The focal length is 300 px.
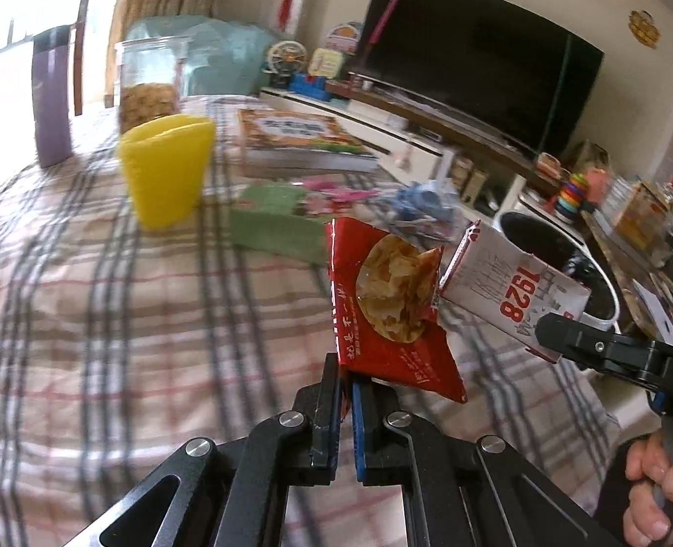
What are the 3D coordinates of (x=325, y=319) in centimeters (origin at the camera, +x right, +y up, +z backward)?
(-0.7, -2.8, -18.4)

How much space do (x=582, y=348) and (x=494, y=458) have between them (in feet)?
0.306

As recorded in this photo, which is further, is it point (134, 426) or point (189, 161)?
point (189, 161)

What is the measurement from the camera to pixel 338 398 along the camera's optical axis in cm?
8.6

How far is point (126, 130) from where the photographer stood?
294 mm

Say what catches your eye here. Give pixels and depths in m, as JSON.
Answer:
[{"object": "boxy paper milk carton", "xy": [514, 294], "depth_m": 0.139}, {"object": "red crinkly foil chip packet", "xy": [391, 304], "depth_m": 0.106}]

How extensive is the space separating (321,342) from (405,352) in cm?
7.8

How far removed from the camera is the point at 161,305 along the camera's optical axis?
15.8 centimetres

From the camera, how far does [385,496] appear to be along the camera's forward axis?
114 mm

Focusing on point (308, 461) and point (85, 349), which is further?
point (85, 349)

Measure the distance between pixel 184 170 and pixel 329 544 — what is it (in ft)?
0.787

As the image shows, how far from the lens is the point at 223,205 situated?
24.3 centimetres

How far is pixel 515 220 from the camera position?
35.7 centimetres

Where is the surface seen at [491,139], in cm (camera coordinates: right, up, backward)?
(74.6, 65.7, -123.8)

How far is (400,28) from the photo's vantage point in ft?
3.865

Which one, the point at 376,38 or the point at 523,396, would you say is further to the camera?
the point at 376,38

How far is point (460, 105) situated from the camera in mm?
1268
